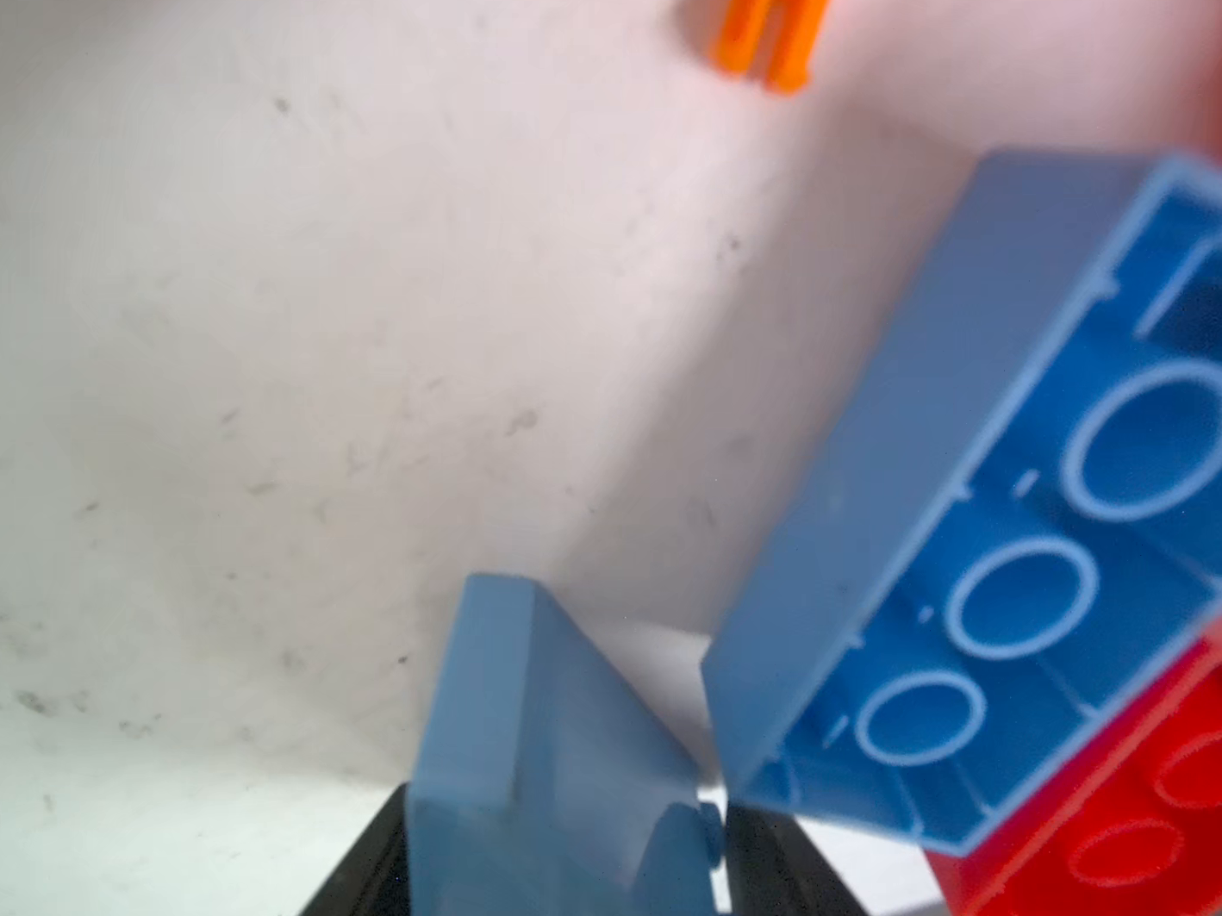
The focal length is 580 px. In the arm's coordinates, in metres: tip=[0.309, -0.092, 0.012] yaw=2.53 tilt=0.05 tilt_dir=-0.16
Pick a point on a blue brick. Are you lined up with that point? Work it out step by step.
Blue brick: pixel (1019, 510)
Where the gripper would land: (581, 777)
Gap right in the image ≈ 0.041 m
Gap up in the image ≈ 0.062 m
Image right, in the arm's axes = (cos(yaw), sin(yaw)) = (cos(2.53), sin(2.53)) = (-0.819, 0.574)
Image up, in the arm's axes = (-sin(yaw), cos(yaw)) = (-0.574, -0.819)
Move = gap right × image right + gap up × image up = 0.041 × (-0.819, 0.574) + 0.062 × (-0.574, -0.819) = (-0.069, -0.027) m
Goal = tip + move = (0.309, -0.092) + (-0.069, -0.027) = (0.240, -0.119) m
Length of the move = √((-0.069)² + (-0.027)²) = 0.074 m
Lined up (within 0.02 m)? 0.074 ≥ 0.02, so no
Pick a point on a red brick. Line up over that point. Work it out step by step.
Red brick: pixel (1164, 825)
Where the gripper would land: (581, 777)
Gap right in the image ≈ 0.072 m
Gap up in the image ≈ 0.021 m (measured in the arm's xy plane; from this camera angle, the point appears below the landing spot)
Image right, in the arm's axes = (cos(yaw), sin(yaw)) = (cos(2.53), sin(2.53)) = (-0.819, 0.574)
Image up, in the arm's axes = (-sin(yaw), cos(yaw)) = (-0.574, -0.819)
Move = gap right × image right + gap up × image up = 0.072 × (-0.819, 0.574) + 0.021 × (-0.574, -0.819) = (-0.071, 0.024) m
Goal = tip + move = (0.309, -0.092) + (-0.071, 0.024) = (0.238, -0.068) m
Length of the move = √((-0.071)² + 0.024²) = 0.075 m
Lined up before moving (within 0.02 m)? 0.075 ≥ 0.02, so no
